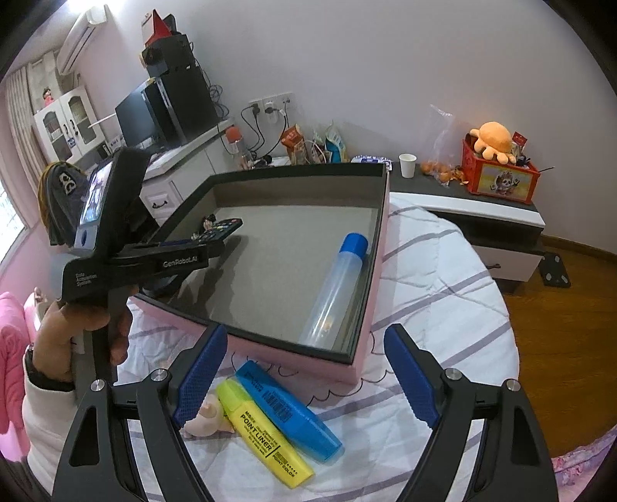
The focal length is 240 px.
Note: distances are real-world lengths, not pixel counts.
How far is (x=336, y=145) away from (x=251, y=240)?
30.22 inches

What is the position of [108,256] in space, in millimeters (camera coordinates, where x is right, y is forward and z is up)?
(-127, 116, 5)

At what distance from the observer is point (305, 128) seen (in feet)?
3.307

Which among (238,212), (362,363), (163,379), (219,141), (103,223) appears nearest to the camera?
(163,379)

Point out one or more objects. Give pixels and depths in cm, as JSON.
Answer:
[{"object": "shallow pink-sided box", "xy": [362, 309], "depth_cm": 14.3}, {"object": "striped tablecloth", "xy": [432, 293], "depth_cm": 19.2}, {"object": "yellow highlighter", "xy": [265, 429], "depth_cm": 13.8}, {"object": "small pale figurine", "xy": [204, 416], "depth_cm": 13.3}]

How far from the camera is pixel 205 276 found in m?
0.272

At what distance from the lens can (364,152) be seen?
1007mm

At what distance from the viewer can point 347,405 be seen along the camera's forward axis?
0.150 m

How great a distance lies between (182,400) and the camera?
63mm

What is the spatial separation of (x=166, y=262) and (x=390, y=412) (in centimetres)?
19.1

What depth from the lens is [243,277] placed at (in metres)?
0.258

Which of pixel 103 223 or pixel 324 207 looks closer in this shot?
pixel 103 223

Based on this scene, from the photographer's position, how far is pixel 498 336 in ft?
0.482

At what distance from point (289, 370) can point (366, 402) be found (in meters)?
0.066

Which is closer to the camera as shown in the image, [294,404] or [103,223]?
[103,223]

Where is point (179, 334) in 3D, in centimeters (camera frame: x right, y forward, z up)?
(-13.5, 22.5, -7.6)

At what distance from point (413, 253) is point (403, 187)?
72.6cm

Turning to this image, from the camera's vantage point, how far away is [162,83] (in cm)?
64.4
